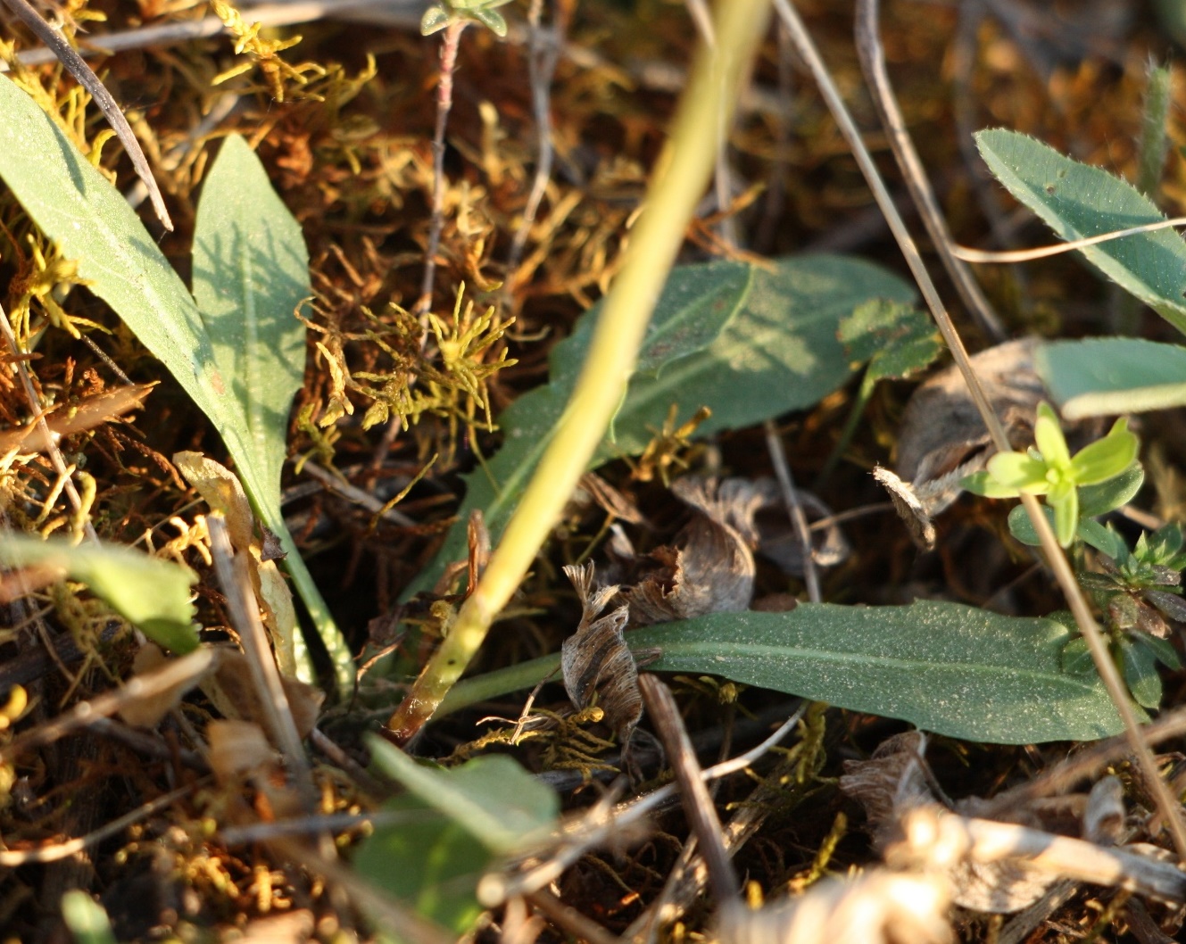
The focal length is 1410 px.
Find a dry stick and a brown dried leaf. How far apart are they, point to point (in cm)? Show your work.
Dry stick: at (259, 656), depth ≈ 10.9 cm
Brown dried leaf: at (601, 656), depth ≈ 12.0 cm
Offset across the image ≈ 2.6 cm
Depth offset = 12.0 - 10.9 = 1.1 cm
Total distance = sqrt(offset across the image^2 + depth offset^2) = sqrt(2.6^2 + 1.1^2) = 2.8 cm
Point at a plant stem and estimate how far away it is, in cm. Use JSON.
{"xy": [440, 162], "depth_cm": 13.5}
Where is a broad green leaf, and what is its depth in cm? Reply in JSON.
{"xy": [879, 666], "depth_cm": 12.2}
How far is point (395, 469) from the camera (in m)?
0.135
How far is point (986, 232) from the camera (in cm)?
17.2
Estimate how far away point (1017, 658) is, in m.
0.122
